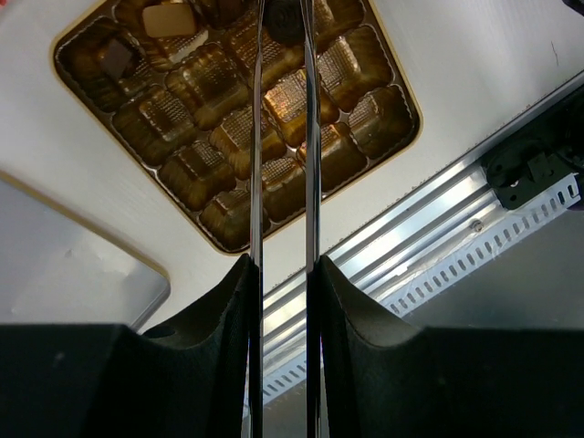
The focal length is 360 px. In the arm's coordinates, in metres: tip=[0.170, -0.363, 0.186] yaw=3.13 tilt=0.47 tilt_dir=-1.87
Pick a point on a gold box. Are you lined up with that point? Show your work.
Gold box: pixel (376, 120)
Going straight down, the gripper lands at: (257, 158)
Offset right in the image: about 0.091 m
Offset up in the image: about 0.034 m
Image right, in the arm's axes = (cos(yaw), sin(yaw)) = (cos(3.13), sin(3.13)) = (-1.000, 0.012)
Image up, in the arm's axes = (-sin(yaw), cos(yaw)) = (-0.012, -1.000)
Move = offset right * image right + offset up * image up = 0.091 * (-1.000, 0.012) + 0.034 * (-0.012, -1.000) = (-0.091, -0.033) m
New position = tip + move = (0.170, -0.363) + (-0.091, -0.033) = (0.079, -0.396) m
Length of the move = sqrt((-0.091)^2 + (-0.033)^2) = 0.097 m
Lined up (within 0.02 m)? 0.097 >= 0.02, so no
